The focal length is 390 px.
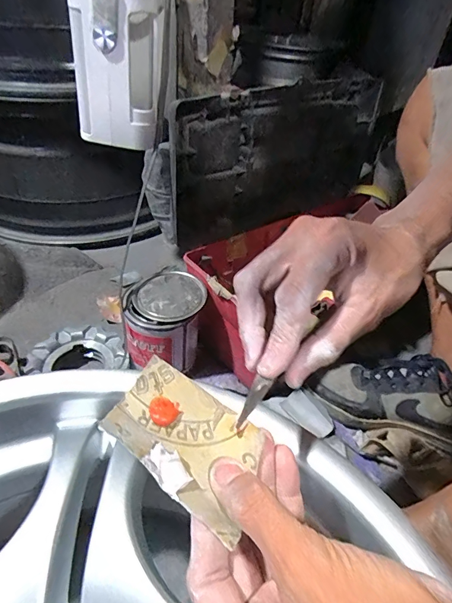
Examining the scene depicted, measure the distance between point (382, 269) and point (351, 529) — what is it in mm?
160

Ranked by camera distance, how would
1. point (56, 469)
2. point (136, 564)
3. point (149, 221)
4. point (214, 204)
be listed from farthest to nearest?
point (149, 221), point (214, 204), point (56, 469), point (136, 564)

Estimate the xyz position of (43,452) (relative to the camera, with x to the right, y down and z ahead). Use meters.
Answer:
(-0.142, 0.117, 0.305)

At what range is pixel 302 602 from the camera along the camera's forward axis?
0.485 ft

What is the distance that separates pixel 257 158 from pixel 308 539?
0.534m

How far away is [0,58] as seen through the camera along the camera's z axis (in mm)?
593

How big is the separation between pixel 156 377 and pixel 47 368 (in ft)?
1.265

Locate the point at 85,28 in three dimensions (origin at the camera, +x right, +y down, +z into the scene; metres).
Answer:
(-0.147, -0.286, 0.410)

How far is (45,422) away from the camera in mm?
300

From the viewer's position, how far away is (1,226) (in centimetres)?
79.5

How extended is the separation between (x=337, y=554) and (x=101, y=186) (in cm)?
75.5

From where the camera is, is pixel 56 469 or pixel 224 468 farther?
pixel 56 469

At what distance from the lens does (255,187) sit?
2.070 feet

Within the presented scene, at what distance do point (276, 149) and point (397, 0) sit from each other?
2.723ft

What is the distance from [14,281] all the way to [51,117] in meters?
0.292

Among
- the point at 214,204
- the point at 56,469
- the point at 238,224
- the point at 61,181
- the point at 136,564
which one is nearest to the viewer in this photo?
the point at 136,564

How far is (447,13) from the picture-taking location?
3.416 ft

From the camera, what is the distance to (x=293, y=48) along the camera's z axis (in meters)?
1.151

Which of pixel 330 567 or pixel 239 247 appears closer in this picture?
pixel 330 567

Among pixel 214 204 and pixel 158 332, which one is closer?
pixel 158 332

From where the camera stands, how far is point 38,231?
78.8 cm

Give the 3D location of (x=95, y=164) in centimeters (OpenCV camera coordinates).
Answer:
(-24.6, -25.9, 74.1)

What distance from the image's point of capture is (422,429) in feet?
1.709
